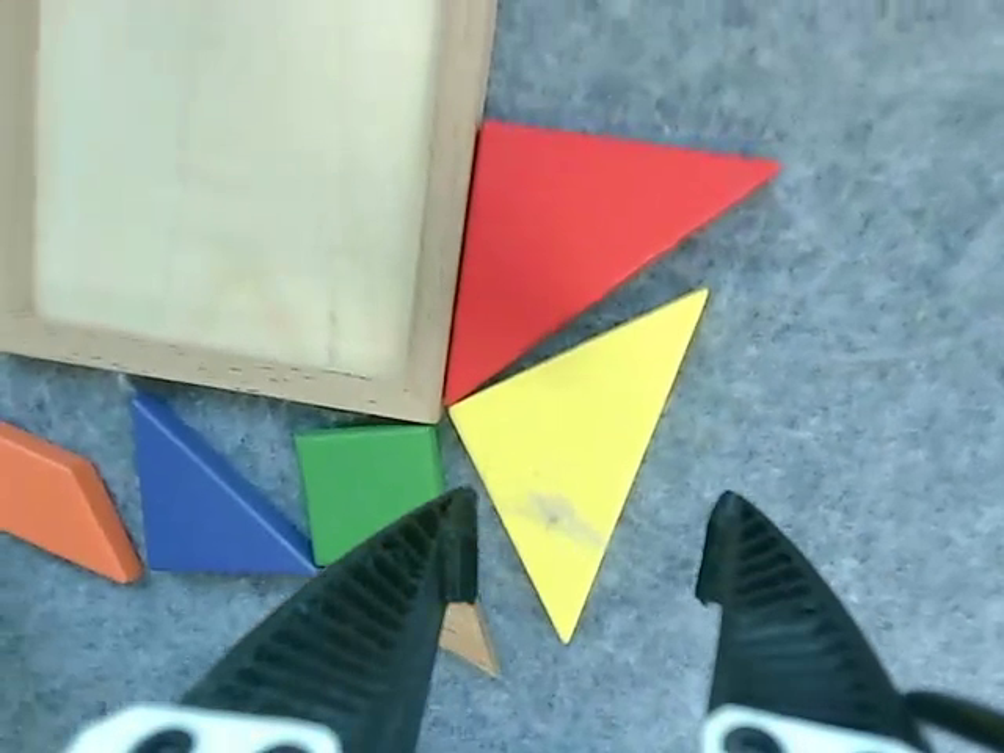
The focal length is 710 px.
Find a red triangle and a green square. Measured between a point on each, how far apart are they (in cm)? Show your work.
Red triangle: pixel (573, 210), depth ≈ 16.3 cm
Green square: pixel (367, 474), depth ≈ 17.8 cm
Difference across the image ≈ 8.1 cm
Depth difference = 17.8 - 16.3 = 1.5 cm
Distance = √(difference across the image² + depth difference²) = √(8.1² + 1.5²) = 8.2 cm
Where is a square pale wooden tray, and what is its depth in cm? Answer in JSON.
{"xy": [236, 176], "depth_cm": 17.5}
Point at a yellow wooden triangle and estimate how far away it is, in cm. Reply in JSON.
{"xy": [465, 636], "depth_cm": 18.3}
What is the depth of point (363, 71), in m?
0.168
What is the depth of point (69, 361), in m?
0.181
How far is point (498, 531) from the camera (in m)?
0.187
